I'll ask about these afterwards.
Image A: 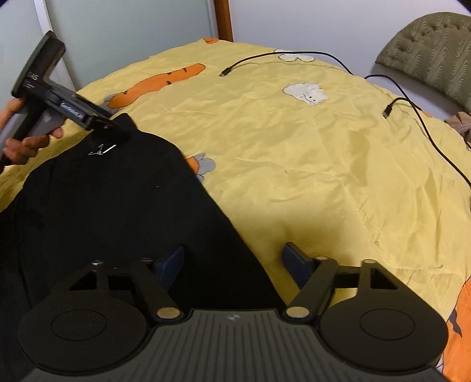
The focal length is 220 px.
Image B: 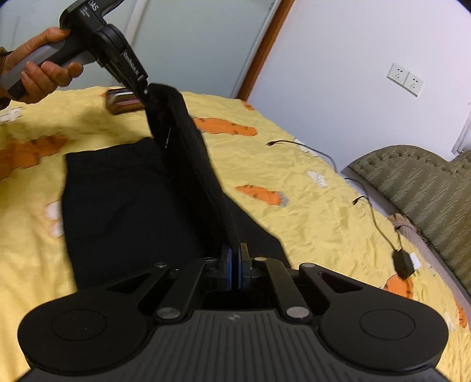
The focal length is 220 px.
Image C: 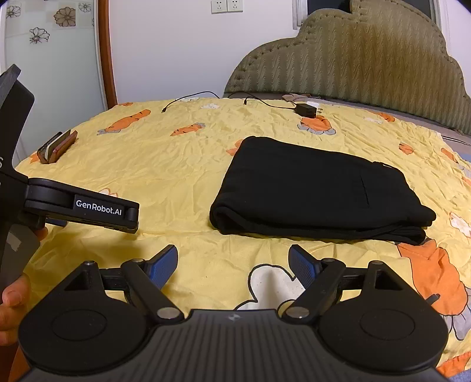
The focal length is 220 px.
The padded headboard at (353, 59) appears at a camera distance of 93 cm.
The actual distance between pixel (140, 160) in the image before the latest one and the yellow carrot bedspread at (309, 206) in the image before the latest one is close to 32 cm.
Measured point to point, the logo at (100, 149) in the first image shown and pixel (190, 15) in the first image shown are 95 cm apart.
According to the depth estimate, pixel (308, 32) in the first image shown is 63 cm from the camera.
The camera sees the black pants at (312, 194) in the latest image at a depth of 26 cm.
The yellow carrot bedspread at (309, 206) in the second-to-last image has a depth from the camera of 42 cm.
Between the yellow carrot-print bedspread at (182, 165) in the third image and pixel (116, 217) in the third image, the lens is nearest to pixel (116, 217) in the third image.
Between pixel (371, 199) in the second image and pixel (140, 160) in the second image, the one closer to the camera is pixel (140, 160) in the second image.
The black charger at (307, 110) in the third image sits 61 cm from the camera.
